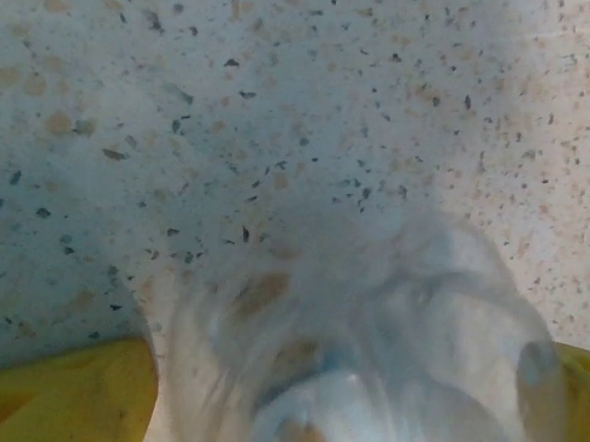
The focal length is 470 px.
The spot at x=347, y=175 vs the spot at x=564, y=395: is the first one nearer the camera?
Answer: no
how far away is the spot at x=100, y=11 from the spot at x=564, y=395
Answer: 9.9 centimeters
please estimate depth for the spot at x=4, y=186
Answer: 7.8 centimeters
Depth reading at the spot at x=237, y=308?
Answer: 10.4 centimeters
